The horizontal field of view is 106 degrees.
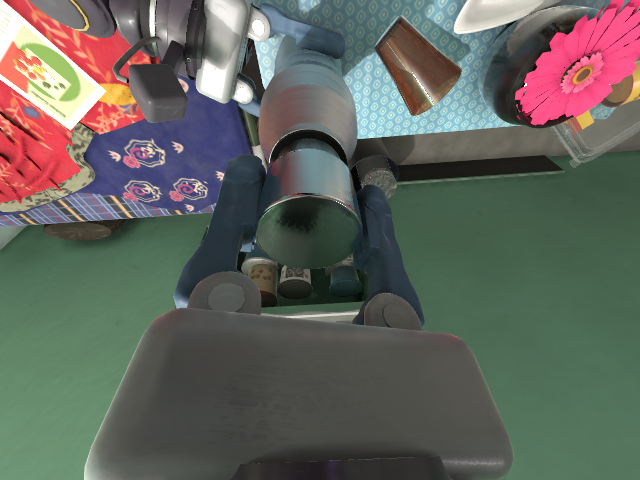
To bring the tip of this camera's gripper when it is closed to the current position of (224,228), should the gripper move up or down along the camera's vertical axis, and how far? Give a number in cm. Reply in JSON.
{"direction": "down", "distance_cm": 2.0}

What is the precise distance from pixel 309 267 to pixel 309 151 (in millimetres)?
53

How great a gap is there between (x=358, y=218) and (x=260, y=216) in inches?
1.47

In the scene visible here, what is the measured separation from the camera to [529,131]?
1011 millimetres

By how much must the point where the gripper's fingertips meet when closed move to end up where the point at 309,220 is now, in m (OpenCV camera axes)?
(0.001, 0.017, -0.027)

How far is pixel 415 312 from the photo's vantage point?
7.9 centimetres

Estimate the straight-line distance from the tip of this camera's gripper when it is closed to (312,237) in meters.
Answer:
0.031

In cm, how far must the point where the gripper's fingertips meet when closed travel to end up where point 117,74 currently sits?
14.0

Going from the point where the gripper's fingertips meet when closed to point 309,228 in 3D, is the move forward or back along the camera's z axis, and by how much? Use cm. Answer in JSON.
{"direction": "back", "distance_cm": 2.4}

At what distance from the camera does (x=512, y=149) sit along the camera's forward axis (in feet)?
3.508

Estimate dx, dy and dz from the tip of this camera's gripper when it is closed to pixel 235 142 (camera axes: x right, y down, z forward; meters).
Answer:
(-0.199, -0.211, 0.466)

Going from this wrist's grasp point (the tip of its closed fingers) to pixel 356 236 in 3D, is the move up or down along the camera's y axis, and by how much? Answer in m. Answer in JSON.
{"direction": "down", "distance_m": 0.023}

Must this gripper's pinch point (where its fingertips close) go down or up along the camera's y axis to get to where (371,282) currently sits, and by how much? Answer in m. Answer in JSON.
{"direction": "down", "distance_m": 0.041}

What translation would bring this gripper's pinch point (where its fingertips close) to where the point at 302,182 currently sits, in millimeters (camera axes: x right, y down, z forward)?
(-1, 3, -31)

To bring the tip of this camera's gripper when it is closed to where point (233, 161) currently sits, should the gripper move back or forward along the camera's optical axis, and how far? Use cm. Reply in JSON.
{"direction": "back", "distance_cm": 1.9}

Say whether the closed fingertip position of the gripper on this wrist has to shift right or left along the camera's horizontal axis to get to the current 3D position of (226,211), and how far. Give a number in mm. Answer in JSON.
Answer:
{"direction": "left", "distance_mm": 28}

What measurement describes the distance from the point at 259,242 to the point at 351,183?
4.7 centimetres

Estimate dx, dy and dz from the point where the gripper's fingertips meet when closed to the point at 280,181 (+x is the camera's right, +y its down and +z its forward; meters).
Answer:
(-0.010, 0.001, -0.026)

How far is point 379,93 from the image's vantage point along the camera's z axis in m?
0.327

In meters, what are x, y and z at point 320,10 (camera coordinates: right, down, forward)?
(0.001, -0.249, 0.264)
